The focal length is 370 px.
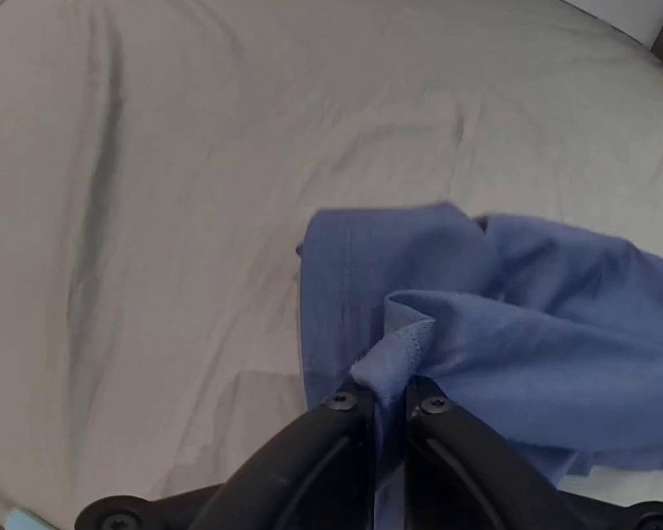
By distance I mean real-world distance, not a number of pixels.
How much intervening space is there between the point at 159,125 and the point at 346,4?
32.0 cm

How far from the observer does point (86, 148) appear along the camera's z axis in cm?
20.0

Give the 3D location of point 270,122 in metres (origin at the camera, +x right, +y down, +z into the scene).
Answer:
(-0.044, -0.094, 0.235)

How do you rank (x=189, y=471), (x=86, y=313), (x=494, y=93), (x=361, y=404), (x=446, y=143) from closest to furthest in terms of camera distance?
(x=361, y=404) < (x=189, y=471) < (x=86, y=313) < (x=446, y=143) < (x=494, y=93)

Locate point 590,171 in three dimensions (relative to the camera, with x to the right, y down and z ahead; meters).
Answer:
(0.228, -0.079, 0.264)

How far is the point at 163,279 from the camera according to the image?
0.542 feet

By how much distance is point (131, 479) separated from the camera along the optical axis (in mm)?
118

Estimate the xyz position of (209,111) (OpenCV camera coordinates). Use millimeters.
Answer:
(-87, -102, 234)

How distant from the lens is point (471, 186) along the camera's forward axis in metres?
0.228

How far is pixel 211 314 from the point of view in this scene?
0.525 feet

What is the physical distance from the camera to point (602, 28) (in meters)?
0.751

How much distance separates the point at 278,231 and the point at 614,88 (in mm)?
579

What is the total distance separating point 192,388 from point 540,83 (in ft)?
1.489

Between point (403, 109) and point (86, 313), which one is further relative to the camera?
point (403, 109)

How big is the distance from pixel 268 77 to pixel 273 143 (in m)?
0.084

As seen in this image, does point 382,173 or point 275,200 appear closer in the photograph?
point 275,200

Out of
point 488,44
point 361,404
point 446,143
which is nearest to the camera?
point 361,404

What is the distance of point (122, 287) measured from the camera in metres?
0.159

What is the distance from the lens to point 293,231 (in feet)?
0.622

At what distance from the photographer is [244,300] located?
6.54 inches

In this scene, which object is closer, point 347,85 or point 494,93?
point 347,85

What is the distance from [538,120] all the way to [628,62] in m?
0.621

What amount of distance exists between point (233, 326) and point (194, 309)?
2.0 centimetres
